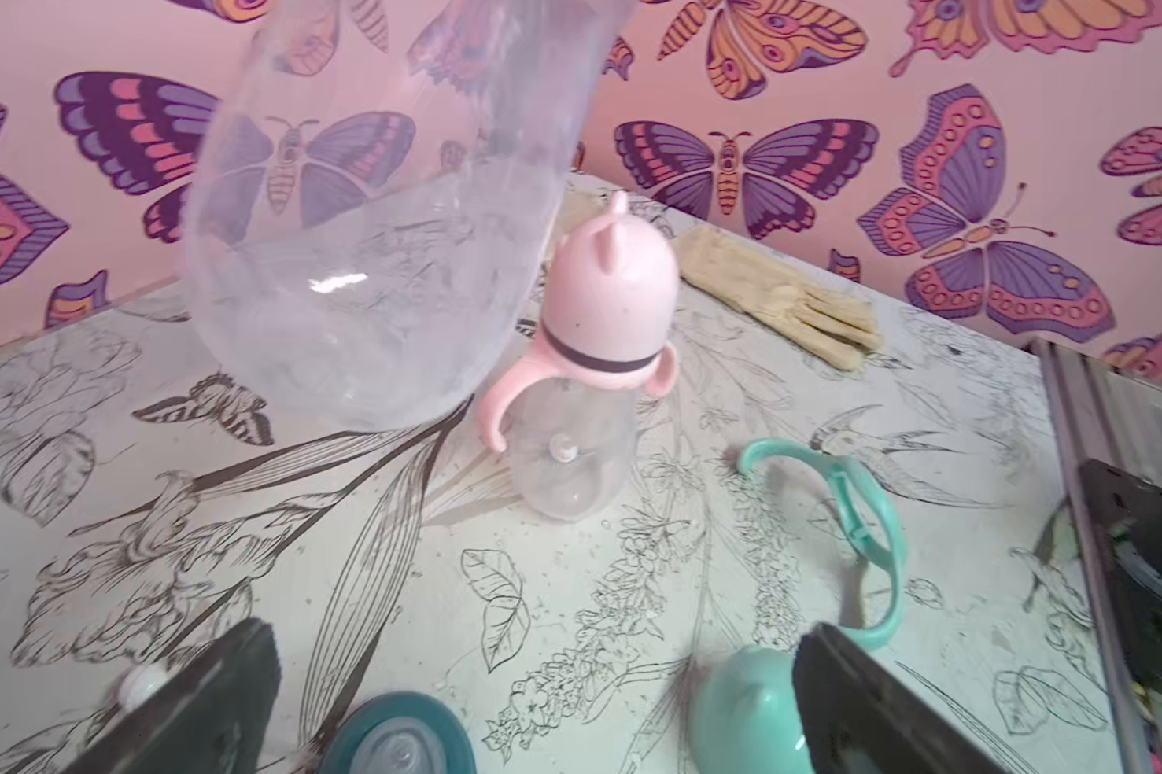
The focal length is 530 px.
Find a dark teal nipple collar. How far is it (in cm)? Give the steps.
Pixel: (393, 767)
Edge pixels: (320, 762), (475, 762)
Span in pixels = 475 − 320 = 155 px
Real span ≈ 6.4 cm
Depth = focal length × real span ÷ span in pixels = 530 × 6.4 ÷ 155 = 21.9 cm
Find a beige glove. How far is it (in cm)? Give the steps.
Pixel: (780, 289)
Edge pixels: (678, 235), (876, 349)
Span in pixels = √((876 − 678)² + (349 − 235)²) = 228 px
Real span ≈ 24.6 cm
Depth = focal length × real span ÷ span in pixels = 530 × 24.6 ÷ 228 = 57.2 cm
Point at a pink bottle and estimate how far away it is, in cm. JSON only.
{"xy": [593, 347], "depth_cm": 25.6}
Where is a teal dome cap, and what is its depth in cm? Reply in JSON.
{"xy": [741, 738], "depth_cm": 23.2}
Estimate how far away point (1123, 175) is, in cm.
50.9
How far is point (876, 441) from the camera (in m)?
0.440
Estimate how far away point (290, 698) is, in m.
0.252
